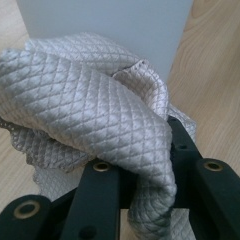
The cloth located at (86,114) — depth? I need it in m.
0.068 metres.
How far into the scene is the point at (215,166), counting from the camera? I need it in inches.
Its depth is about 2.9 inches.
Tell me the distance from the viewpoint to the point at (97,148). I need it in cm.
7.0 centimetres.
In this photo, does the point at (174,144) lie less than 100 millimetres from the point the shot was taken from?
yes
